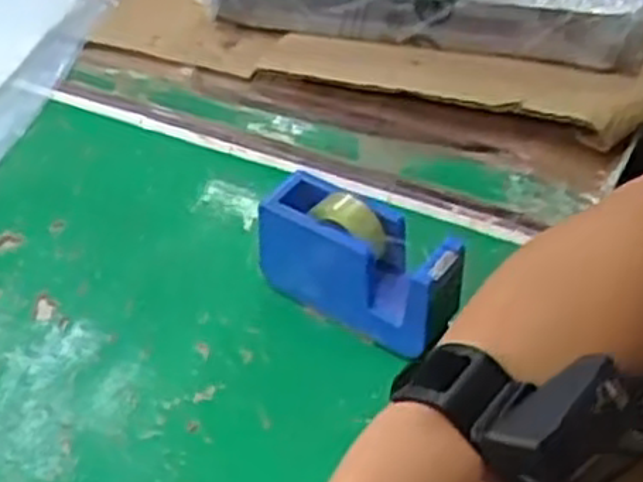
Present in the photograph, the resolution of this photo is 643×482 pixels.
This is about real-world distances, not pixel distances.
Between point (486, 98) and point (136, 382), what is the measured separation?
0.35 m

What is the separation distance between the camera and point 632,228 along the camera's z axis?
0.43 meters

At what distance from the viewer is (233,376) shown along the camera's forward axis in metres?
0.62

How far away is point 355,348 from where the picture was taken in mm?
638

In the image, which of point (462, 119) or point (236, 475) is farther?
point (462, 119)

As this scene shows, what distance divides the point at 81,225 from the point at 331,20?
0.927 feet

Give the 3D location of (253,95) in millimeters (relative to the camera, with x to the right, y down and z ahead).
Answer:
(-58, -124, 829)

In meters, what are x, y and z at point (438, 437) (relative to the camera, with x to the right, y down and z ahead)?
(0.047, 0.079, 0.388)

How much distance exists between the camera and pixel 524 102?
751mm

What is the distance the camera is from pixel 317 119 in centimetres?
80.2

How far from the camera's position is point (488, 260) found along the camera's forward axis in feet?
2.33

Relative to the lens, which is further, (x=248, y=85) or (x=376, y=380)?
(x=248, y=85)

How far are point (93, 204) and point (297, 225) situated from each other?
21.3 centimetres

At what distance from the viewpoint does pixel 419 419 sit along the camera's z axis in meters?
0.39

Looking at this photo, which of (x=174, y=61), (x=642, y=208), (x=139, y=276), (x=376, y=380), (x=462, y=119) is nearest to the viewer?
(x=642, y=208)

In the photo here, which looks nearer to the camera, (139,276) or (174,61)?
(139,276)

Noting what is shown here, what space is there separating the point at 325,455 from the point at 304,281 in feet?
0.40

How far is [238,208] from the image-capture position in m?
0.72

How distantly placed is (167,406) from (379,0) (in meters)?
0.40

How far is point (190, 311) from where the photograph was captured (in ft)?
2.16

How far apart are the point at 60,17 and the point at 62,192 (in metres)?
0.23

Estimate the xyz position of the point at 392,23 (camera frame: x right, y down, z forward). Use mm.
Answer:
(58, -181, 818)

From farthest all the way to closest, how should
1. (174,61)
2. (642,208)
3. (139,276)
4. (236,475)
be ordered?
(174,61) > (139,276) > (236,475) > (642,208)
